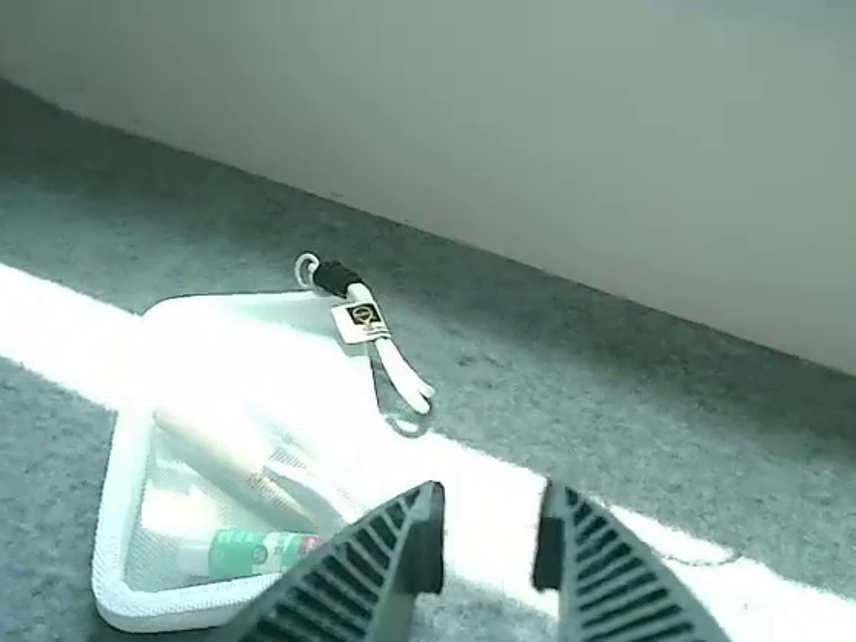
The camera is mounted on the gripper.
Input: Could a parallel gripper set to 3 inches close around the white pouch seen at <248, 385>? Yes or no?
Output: No
